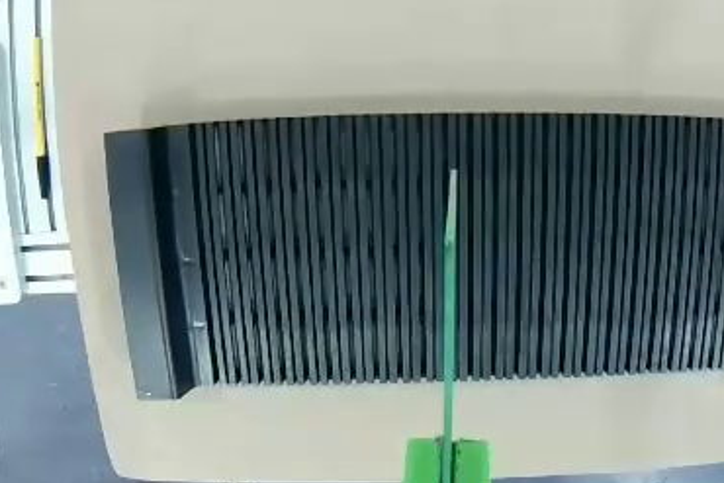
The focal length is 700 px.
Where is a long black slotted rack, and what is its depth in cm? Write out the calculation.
Pixel: (298, 255)
Opposite edges: (475, 114), (485, 380)
Size in pixels = √((485 − 475)² + (380 − 114)²) = 266 px
Actual size ≈ 17.7 cm
Distance = focal length × actual size ÷ size in pixels = 700 × 17.7 ÷ 266 = 46.6 cm
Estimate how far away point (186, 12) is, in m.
0.414
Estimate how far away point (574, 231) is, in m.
0.444
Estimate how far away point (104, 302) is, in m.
0.467
